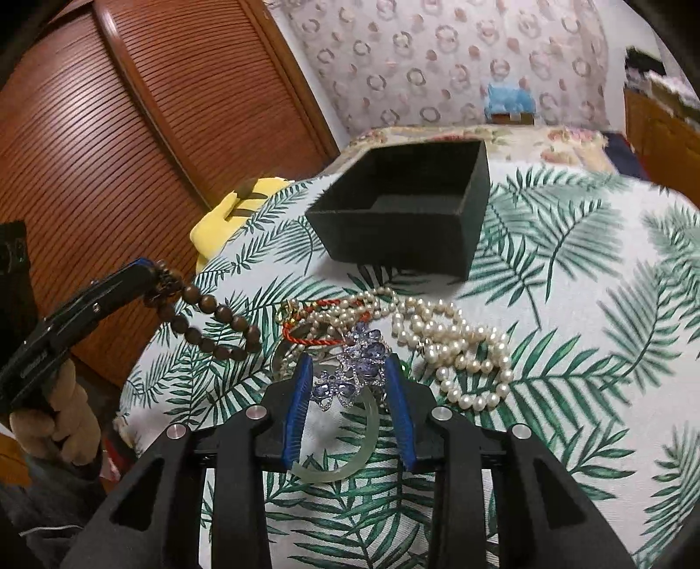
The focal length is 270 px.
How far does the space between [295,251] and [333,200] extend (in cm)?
8.3

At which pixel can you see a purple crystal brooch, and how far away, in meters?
(355, 372), 0.139 meters

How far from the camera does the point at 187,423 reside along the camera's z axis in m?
0.191

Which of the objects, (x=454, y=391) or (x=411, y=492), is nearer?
(x=411, y=492)

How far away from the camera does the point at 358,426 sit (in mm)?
144

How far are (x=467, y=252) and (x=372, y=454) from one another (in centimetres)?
13.8

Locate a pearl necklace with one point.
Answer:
(460,346)

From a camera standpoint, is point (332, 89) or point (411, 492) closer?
point (411, 492)

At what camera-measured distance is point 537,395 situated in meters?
0.112

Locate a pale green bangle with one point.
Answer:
(346, 460)

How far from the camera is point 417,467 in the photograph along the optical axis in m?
0.064

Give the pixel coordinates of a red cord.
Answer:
[315,337]

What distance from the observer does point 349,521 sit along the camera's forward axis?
106 millimetres

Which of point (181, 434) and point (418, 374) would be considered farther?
point (418, 374)

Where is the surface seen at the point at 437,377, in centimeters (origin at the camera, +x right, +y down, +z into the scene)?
(5.1, 4.7, 14.4)

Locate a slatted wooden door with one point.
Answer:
(110,131)

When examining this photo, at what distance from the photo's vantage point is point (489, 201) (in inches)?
8.83

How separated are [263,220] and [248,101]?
88.7cm

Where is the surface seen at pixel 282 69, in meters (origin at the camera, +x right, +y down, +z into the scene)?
(-0.322, -1.097, 0.936)

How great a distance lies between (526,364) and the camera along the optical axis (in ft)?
0.411

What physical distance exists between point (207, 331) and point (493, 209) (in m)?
0.316

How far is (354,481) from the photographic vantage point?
0.122m
